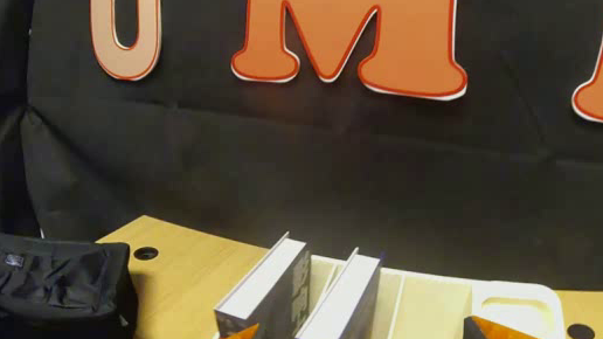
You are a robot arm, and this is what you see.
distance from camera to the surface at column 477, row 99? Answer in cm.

approx. 46.2 cm

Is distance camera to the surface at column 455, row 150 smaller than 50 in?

yes

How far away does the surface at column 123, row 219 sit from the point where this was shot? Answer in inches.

approx. 36.8 in

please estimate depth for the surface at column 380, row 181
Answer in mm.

approx. 588 mm

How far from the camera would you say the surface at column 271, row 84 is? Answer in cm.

approx. 58.3 cm

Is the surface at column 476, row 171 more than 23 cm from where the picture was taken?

yes

